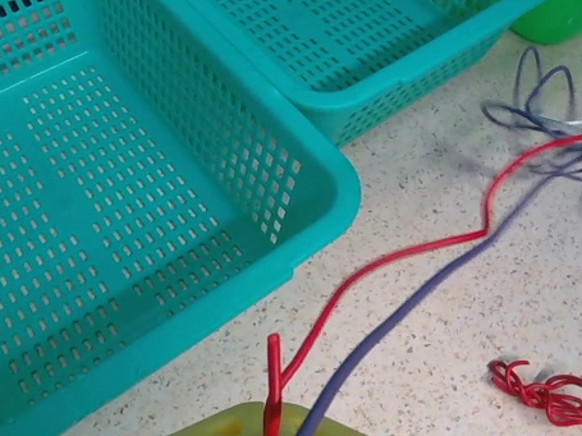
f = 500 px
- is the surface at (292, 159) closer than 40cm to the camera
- Yes
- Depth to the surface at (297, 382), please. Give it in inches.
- 12.0in or so.
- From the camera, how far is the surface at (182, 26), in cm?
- The camera is 32.0cm from the surface at (182, 26).
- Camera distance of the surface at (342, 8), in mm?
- Roughly 488mm from the viewpoint.
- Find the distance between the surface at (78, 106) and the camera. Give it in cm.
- About 41.2cm.
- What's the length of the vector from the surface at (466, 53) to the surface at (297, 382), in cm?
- Estimated: 28.0cm.
